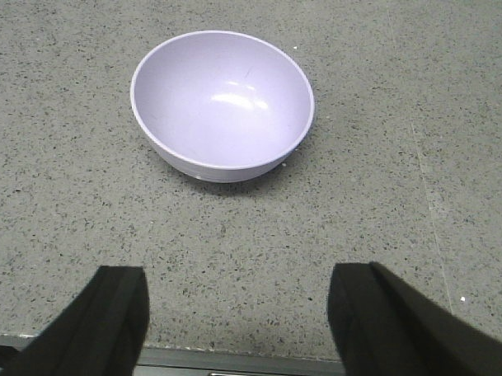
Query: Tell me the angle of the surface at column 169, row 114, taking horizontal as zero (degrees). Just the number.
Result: 35
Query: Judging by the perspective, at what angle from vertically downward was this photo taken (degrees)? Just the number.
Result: 32
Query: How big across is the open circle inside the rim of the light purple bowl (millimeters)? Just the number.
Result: 127
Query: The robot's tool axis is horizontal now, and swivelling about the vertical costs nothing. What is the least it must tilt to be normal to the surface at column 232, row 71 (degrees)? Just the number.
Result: 37
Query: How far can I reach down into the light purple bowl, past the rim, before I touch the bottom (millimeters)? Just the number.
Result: 44
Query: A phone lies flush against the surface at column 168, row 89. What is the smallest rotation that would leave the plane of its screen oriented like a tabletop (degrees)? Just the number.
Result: 53
